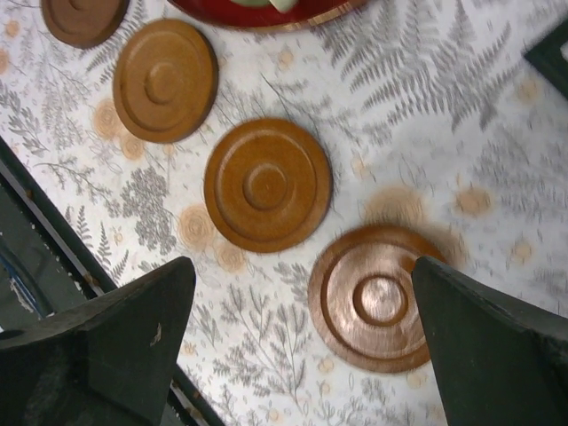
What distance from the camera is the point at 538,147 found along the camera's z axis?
0.243 m

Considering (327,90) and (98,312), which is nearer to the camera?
(98,312)

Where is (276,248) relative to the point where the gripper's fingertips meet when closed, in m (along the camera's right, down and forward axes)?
(-0.013, 0.009, 0.158)

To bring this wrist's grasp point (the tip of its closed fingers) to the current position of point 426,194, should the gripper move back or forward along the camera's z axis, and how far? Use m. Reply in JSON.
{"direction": "forward", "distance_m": 0.122}

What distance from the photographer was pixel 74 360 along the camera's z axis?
7.5cm

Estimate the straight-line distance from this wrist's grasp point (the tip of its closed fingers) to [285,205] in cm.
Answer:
15.9

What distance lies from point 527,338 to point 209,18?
32.6cm

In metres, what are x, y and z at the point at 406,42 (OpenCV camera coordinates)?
(0.090, -0.124, 0.275)

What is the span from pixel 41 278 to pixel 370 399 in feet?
1.190

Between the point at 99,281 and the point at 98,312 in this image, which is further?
the point at 99,281

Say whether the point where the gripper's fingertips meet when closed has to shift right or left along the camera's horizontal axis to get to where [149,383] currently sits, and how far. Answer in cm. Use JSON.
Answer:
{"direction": "left", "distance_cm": 4.5}

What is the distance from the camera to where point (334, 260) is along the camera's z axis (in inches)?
11.34

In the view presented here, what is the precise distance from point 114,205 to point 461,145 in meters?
0.317

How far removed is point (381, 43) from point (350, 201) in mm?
119

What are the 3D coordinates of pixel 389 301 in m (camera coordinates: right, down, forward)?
(0.077, 0.064, 0.275)

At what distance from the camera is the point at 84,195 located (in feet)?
1.314

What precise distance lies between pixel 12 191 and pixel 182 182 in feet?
0.763

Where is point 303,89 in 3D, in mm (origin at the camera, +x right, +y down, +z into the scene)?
(16, -99, 306)

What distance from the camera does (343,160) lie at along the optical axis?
0.966 feet

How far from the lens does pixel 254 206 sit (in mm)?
318

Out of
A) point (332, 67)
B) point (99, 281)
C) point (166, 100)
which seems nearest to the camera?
point (332, 67)

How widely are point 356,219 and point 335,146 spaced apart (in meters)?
0.059

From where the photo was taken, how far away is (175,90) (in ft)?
1.140

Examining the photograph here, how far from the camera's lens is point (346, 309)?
28.6 centimetres

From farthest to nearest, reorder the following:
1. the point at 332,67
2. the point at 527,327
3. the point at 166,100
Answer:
the point at 166,100 > the point at 332,67 > the point at 527,327

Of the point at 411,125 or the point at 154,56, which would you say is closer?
the point at 411,125

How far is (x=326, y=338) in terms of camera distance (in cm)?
29.2
